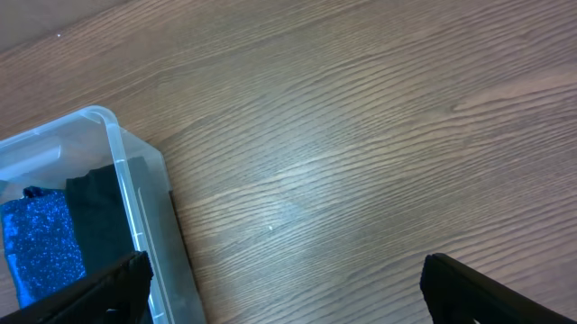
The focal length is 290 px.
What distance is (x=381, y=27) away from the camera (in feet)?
1.459

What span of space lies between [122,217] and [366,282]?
0.318 meters

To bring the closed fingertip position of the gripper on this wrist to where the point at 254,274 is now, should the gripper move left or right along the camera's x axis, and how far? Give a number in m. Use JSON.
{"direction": "left", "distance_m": 0.043}

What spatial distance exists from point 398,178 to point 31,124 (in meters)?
0.591

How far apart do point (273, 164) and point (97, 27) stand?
1.298 ft

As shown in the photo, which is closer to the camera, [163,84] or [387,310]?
[387,310]

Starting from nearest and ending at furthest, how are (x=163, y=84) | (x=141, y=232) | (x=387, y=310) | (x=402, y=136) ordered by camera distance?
1. (x=141, y=232)
2. (x=387, y=310)
3. (x=402, y=136)
4. (x=163, y=84)

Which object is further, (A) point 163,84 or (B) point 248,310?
(A) point 163,84

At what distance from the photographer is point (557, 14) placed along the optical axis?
418mm

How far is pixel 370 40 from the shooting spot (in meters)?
0.443

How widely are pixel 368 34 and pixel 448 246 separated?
32.4cm

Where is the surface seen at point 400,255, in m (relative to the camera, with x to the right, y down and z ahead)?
(0.153, 0.126, 0.387)

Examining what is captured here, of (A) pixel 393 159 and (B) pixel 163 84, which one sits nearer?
(A) pixel 393 159

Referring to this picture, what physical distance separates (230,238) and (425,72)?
0.372 meters

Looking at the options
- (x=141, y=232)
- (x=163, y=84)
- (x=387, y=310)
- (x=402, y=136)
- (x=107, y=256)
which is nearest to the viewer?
(x=141, y=232)

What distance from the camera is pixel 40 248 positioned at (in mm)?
377

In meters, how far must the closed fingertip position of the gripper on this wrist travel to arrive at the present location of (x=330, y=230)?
0.319

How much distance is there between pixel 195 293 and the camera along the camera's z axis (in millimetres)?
394

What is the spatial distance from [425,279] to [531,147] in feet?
1.371

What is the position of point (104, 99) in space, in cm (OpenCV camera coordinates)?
(-29.8, -10.1, 47.6)

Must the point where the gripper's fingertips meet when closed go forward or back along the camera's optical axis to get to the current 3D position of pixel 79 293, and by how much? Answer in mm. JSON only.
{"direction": "back", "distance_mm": 30}

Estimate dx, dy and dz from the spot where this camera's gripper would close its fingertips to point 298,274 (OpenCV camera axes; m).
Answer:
(0.018, 0.121, 0.302)

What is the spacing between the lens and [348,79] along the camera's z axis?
1.432 ft

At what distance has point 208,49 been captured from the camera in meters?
0.471

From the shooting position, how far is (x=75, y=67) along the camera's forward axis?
1.616 ft

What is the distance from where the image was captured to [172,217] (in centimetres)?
40.7

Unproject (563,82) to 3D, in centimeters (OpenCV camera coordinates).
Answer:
(38.5, -10.9, 40.1)
